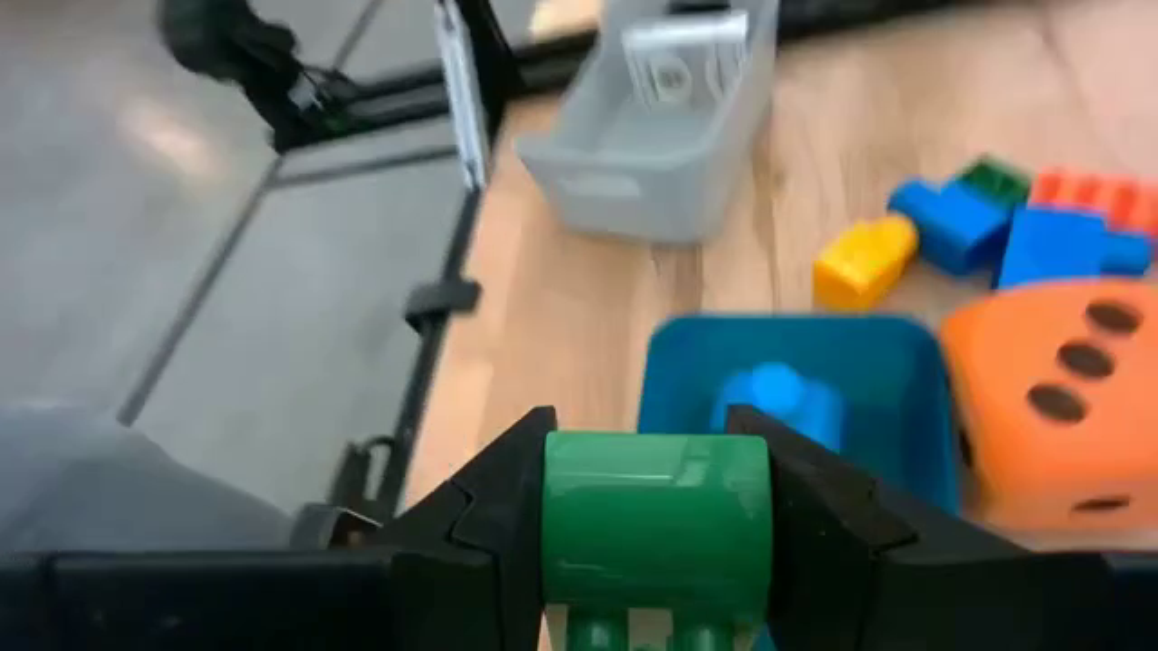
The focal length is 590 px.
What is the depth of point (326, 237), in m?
1.921
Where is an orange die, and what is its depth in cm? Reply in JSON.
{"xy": [1052, 344], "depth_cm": 21.8}
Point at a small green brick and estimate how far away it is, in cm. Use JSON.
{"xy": [990, 178], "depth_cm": 32.7}
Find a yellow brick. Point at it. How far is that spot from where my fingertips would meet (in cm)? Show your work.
Where the fingertips would meet: at (638, 428), depth ~ 10.9 cm
Yellow brick: at (858, 268), depth ~ 31.3 cm
Ahead = object depth - fingertip depth = 31.3 - 10.9 = 20.4 cm
Right of the fingertips ~ 13.9 cm
Down from the fingertips ~ -5.1 cm
Total distance = sqrt(ahead**2 + right**2 + down**2) = sqrt(20.4**2 + 13.9**2 + (-5.1)**2) = 25.2 cm
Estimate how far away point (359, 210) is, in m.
1.959
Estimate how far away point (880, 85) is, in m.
0.429
